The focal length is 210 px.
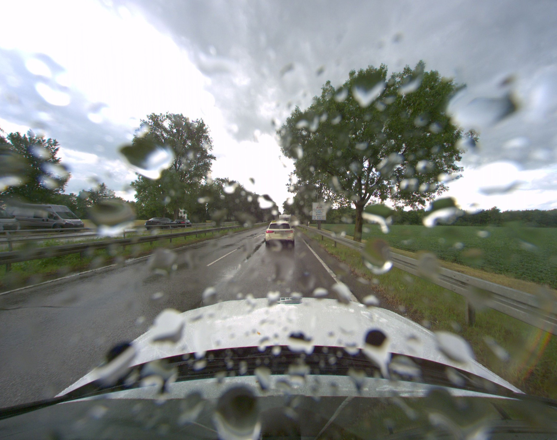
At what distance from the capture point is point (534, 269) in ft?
35.1

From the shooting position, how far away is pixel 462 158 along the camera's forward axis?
467 inches

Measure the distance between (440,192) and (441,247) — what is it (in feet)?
31.1

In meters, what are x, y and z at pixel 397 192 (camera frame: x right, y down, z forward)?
(6.65, -1.51, 12.04)

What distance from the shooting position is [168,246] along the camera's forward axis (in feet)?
39.9

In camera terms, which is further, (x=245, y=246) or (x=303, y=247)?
(x=245, y=246)

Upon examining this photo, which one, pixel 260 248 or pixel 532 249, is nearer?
pixel 260 248

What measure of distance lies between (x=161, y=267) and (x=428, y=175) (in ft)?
49.3

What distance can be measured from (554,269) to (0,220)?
37.0 m

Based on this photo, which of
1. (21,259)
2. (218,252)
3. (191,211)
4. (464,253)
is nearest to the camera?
(21,259)

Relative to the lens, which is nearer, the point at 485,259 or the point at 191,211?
the point at 485,259

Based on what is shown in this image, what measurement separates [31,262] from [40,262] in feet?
1.71

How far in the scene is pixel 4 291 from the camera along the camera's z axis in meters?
5.00

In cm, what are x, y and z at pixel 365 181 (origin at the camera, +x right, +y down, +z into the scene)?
(849, -375, 2138)

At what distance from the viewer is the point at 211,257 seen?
8.62 metres

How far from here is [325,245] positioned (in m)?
11.3

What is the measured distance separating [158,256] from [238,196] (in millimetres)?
53152

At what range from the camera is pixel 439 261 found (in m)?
13.4

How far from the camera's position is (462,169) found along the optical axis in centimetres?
1210

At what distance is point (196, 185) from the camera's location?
4819 centimetres

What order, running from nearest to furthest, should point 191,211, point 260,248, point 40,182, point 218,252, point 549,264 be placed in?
1. point 218,252
2. point 260,248
3. point 549,264
4. point 40,182
5. point 191,211

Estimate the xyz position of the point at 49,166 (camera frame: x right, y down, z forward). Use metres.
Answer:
(-32.35, -7.23, 29.01)

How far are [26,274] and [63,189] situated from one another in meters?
35.3
